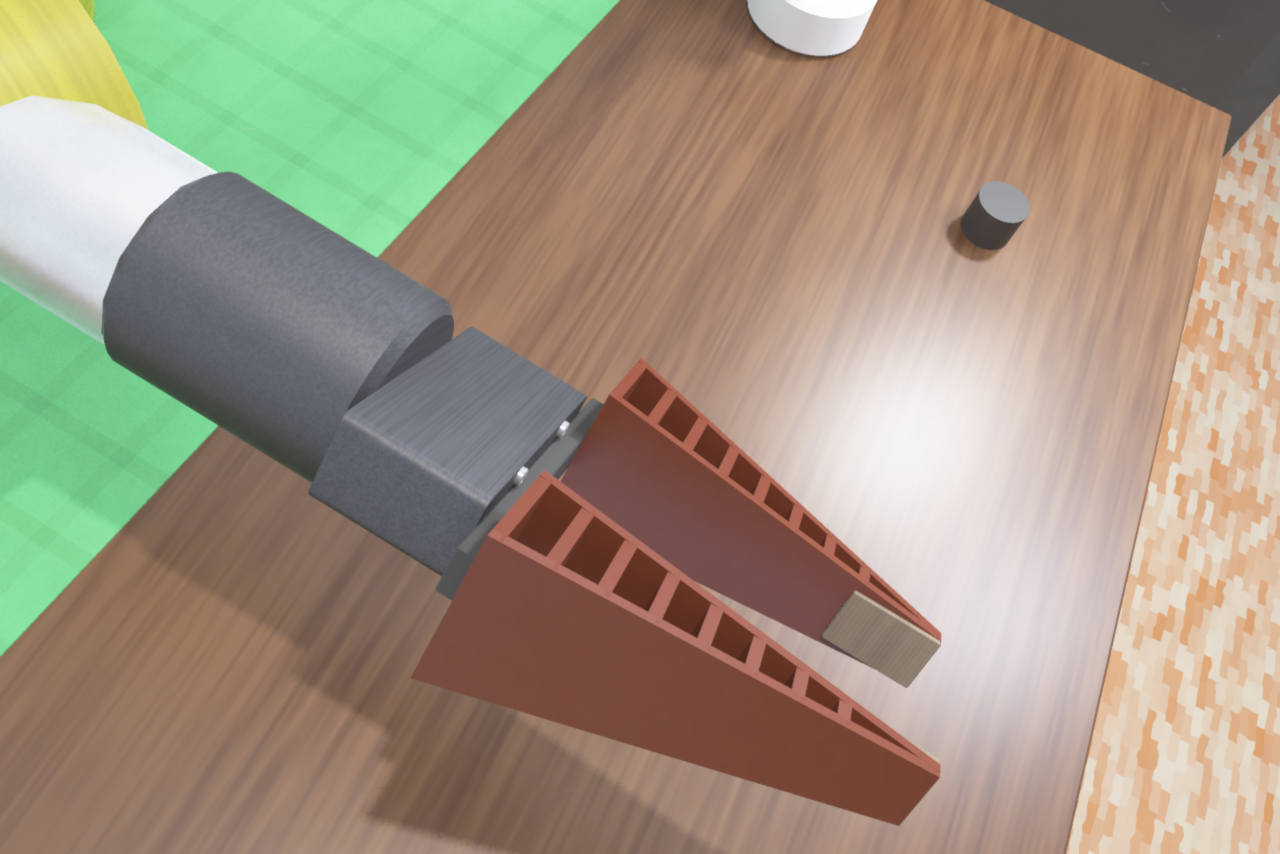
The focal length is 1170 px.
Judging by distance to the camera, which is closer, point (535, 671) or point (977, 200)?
point (535, 671)

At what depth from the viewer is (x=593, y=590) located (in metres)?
0.243

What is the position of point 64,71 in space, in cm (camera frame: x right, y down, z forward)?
(-14.4, -8.9, 29.4)

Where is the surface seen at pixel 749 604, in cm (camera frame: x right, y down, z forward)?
(3.1, 5.0, 33.2)

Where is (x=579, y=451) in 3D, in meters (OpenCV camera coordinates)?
(-0.017, 0.007, 0.329)

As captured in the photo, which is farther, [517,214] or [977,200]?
[977,200]

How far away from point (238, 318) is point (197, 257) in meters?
0.018

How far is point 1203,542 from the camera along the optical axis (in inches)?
58.30

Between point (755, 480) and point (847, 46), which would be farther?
point (847, 46)

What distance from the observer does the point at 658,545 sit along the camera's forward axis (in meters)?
0.333

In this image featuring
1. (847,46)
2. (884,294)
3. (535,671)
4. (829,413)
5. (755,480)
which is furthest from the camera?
(847,46)

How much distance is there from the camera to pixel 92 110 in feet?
0.975

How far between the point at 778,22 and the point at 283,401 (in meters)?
0.465

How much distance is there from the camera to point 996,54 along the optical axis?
0.704 m

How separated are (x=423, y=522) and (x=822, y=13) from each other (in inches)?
18.63

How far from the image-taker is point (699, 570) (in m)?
0.332

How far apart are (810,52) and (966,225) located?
137 mm

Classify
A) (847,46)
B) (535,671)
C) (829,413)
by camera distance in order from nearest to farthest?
(535,671), (829,413), (847,46)

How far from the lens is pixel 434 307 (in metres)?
0.293

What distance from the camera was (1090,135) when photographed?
26.92 inches

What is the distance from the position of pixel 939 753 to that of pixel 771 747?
24.2 centimetres

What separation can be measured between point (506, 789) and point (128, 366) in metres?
0.220

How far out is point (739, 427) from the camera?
0.535 m
